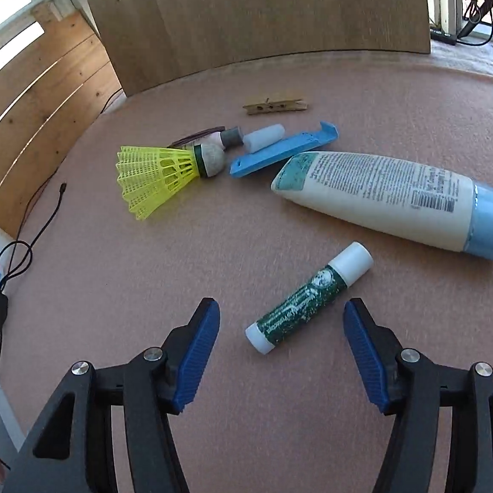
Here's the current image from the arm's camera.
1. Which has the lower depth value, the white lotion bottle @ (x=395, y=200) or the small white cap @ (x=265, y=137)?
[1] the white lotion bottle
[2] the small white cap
[1]
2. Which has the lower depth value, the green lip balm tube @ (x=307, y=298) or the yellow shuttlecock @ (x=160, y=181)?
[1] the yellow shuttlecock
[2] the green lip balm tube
[2]
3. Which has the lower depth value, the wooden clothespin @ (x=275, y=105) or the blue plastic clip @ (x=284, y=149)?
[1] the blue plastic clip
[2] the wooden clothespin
[1]
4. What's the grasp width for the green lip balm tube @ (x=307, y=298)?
1.4 cm
